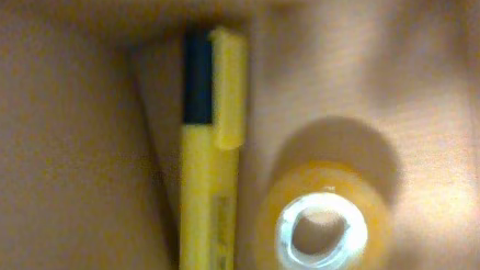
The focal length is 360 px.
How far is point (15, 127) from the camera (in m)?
0.09
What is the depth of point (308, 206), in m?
0.16
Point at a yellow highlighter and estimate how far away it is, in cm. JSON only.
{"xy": [216, 46], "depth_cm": 13.5}
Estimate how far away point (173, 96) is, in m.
0.15
